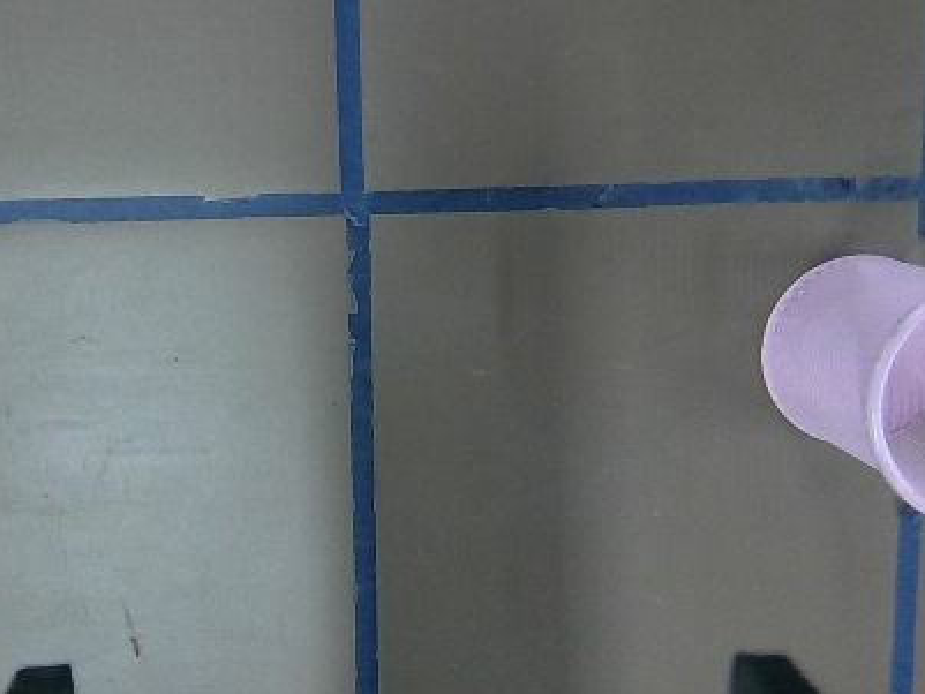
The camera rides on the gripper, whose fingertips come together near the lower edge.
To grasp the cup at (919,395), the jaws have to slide right.
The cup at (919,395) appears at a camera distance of 45.4 centimeters.
